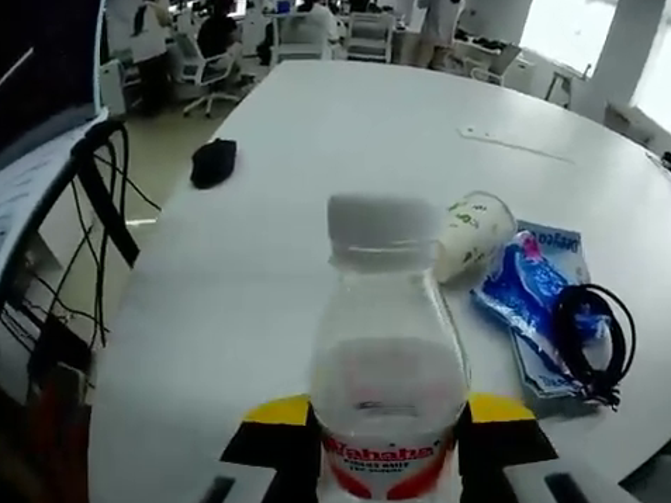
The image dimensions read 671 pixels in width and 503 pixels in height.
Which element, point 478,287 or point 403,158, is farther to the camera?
point 403,158

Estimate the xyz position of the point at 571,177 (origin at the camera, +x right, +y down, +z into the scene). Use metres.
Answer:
(0.451, -0.155, 0.430)

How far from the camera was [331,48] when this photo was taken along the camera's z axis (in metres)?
2.17

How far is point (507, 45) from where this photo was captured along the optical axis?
2146mm

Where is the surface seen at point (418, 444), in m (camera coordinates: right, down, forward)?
(0.024, 0.061, 0.077)

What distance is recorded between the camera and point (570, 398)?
0.17 meters

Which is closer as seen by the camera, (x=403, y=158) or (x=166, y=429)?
(x=166, y=429)

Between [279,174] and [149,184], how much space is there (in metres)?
1.86

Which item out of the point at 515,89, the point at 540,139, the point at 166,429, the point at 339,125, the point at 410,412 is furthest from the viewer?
the point at 515,89

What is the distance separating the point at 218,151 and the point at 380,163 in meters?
0.22

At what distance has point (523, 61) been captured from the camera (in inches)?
94.09

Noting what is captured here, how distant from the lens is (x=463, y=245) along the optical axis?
0.22 metres

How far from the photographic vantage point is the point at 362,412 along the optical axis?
78mm

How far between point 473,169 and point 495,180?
39 mm

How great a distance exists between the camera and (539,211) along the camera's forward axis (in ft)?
1.13

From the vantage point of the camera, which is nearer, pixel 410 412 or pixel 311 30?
pixel 410 412

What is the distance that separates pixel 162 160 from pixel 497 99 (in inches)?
85.99

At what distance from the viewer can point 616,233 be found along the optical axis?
0.32 meters

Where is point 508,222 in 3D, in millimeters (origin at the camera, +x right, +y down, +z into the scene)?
(152, -28, 230)

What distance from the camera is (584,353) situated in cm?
17.0

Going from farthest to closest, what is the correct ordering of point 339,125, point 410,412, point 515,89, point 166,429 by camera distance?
point 515,89, point 339,125, point 166,429, point 410,412

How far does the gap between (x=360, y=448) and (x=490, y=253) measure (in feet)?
0.67

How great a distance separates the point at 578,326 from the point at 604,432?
0.11 metres
